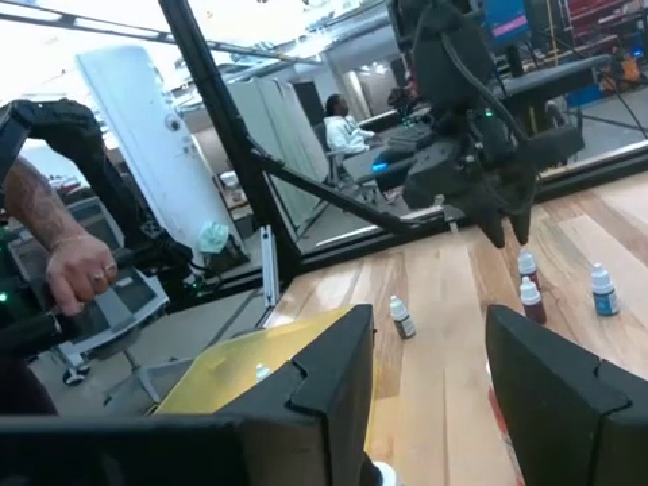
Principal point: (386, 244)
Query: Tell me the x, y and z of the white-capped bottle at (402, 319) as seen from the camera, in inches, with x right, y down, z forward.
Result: (0.7, 3.2, 18.7)
